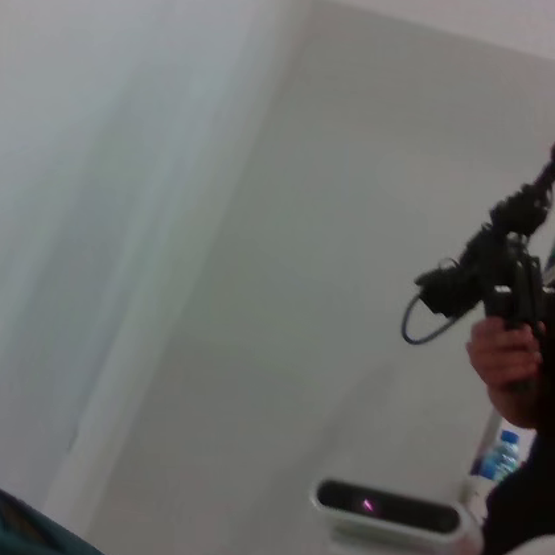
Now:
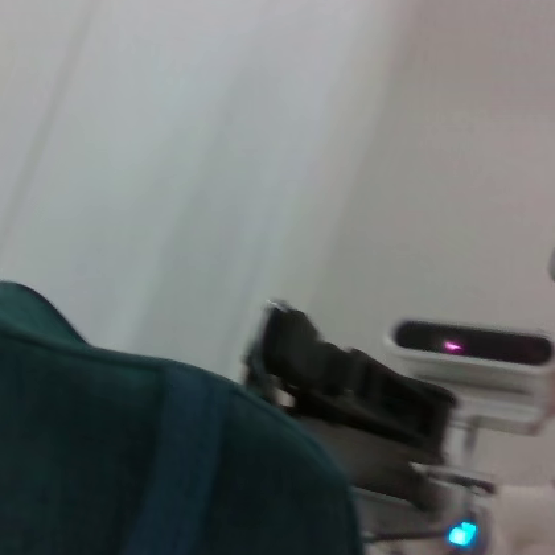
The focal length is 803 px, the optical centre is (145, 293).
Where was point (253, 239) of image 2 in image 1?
[136, 262]
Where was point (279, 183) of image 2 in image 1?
[163, 206]
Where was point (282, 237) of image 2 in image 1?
[164, 258]
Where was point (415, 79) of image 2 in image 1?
[295, 108]
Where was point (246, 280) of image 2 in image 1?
[128, 301]
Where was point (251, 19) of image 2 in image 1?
[139, 51]
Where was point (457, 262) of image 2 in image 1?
[328, 285]
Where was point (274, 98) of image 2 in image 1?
[160, 126]
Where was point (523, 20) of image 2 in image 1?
[396, 58]
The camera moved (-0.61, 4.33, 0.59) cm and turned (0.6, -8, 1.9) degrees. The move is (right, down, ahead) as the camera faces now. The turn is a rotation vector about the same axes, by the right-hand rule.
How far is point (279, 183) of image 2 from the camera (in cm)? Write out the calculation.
Same point in image 1: (163, 206)
Lens distortion: small
With the camera's turn undone = (163, 206) rotated by (-0.6, 8, -1.9) degrees = (273, 211)
Disparity in y = 211 - 183 = 28 px
Pixels from centre = 211 - 293 = -82 px
Depth = (focal length * move down - pixels from centre * move ahead) / disparity = (803 * 4.33 - (-82) * 0.59) / 28 = (3476.99 - (-48.38)) / 28 = 3525.37 / 28 = 125.9 cm
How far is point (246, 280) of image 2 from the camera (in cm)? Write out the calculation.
Same point in image 1: (128, 301)
Lens distortion: small
With the camera's turn undone = (128, 301) rotated by (-0.6, 8, -1.9) degrees = (241, 308)
Disparity in y = 308 - 280 = 28 px
Pixels from centre = 308 - 293 = 15 px
Depth = (focal length * move down - pixels from centre * move ahead) / disparity = (803 * 4.33 - 15 * 0.59) / 28 = (3476.99 - 8.85) / 28 = 3468.14 / 28 = 123.9 cm
